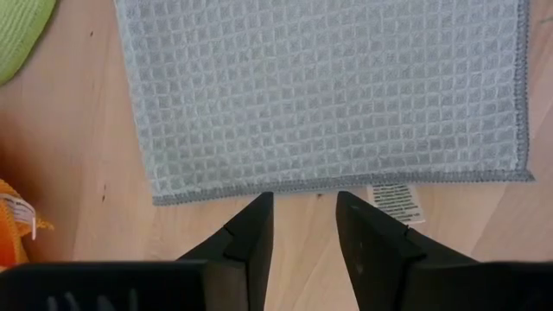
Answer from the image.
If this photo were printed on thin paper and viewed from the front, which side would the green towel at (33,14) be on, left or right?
left
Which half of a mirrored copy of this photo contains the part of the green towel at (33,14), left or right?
right
